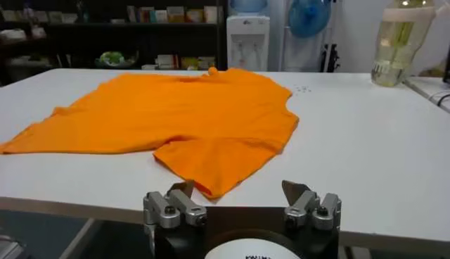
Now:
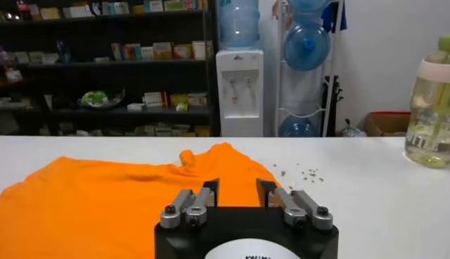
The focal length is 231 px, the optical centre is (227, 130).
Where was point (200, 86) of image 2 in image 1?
[210, 51]
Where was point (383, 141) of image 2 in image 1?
[359, 75]
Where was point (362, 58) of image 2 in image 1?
[360, 28]
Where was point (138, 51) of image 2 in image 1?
[152, 15]
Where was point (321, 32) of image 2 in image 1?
[323, 1]
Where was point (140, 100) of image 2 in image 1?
[153, 62]
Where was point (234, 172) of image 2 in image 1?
[250, 87]
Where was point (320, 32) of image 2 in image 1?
[322, 0]
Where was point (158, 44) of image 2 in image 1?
[172, 8]
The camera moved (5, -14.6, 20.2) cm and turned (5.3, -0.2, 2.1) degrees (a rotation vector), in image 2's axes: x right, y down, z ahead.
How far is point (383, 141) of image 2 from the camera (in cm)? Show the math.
In image 1: (359, 75)
Lens distortion: small
Corrected for the turn = (359, 75) rotated by (-5.3, 0.2, -2.1) degrees = (356, 92)
Parallax in y = 92 - 141 = -49 px
Pixels from centre = 92 - 130 = -38 px
Depth = (focal length * move down - pixels from centre * move ahead) / parallax = (231 * (-14.6) - (-38) * 20.2) / (-49) = (-3372.6 - (-767.6)) / (-49) = -2605 / (-49) = 53.2 cm
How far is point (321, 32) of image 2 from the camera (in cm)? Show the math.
In image 1: (323, 1)
Lens distortion: small
Corrected for the turn = (323, 1) rotated by (-5.3, 0.2, -2.1) degrees = (315, 24)
Parallax in y = 24 - 32 = -8 px, too small to triangulate
Depth ≈ 132.3 cm
